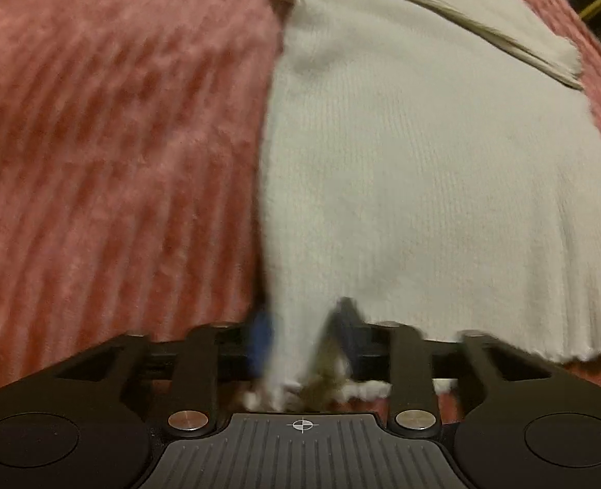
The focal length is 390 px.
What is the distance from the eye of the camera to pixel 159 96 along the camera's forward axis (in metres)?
0.183

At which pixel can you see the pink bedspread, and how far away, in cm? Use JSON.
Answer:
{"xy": [67, 106], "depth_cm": 16.4}

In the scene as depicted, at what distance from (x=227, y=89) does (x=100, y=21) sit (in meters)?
0.101

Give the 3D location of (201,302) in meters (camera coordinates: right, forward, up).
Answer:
(-0.041, 0.155, -0.024)

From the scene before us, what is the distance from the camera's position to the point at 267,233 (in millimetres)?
158

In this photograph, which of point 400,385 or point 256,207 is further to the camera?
point 256,207

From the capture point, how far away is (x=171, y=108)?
0.184 meters

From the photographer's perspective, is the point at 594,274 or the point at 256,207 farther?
the point at 594,274

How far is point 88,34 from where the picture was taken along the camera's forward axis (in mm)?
181

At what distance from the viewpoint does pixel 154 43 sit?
193 mm

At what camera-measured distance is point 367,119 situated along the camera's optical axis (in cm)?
20.5

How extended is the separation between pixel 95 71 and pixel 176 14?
0.073 metres

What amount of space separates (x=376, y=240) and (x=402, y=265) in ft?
0.060

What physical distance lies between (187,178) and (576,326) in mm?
265

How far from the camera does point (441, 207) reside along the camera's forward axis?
0.654 ft

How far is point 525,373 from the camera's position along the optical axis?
77 millimetres

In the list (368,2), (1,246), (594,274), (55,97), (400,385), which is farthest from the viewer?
(368,2)

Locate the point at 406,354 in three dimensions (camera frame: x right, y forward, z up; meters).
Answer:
(0.025, 0.087, -0.026)
